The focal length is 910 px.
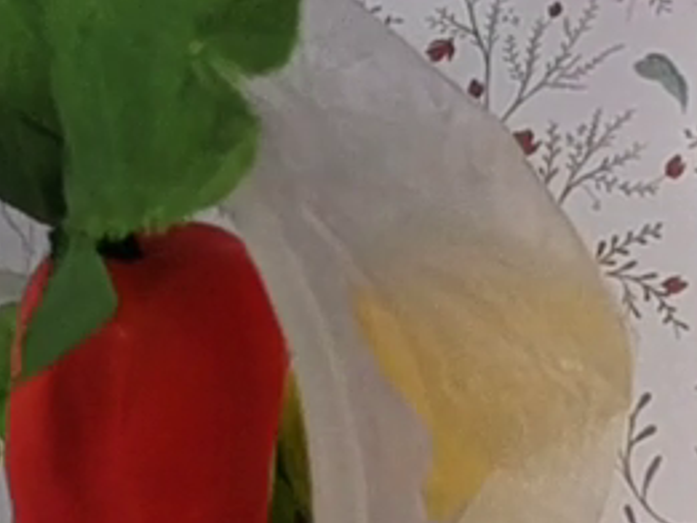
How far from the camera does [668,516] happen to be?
0.861 feet

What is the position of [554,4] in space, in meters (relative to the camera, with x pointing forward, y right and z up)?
(0.348, 0.083, 0.101)

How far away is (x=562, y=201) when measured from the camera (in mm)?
315

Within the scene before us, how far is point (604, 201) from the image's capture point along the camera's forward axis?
31.0 cm

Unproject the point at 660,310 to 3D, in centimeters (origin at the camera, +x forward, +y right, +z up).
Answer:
(28.8, 10.3, -1.7)

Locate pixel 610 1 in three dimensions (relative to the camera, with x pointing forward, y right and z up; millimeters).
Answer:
(340, 105, 101)

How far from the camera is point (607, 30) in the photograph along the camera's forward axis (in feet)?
1.101

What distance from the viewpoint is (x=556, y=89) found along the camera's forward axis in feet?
1.095

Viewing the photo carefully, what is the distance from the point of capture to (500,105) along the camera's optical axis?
0.338 m

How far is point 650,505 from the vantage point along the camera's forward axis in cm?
26.6

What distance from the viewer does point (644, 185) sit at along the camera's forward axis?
307 mm

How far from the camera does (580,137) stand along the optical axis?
1.058 ft
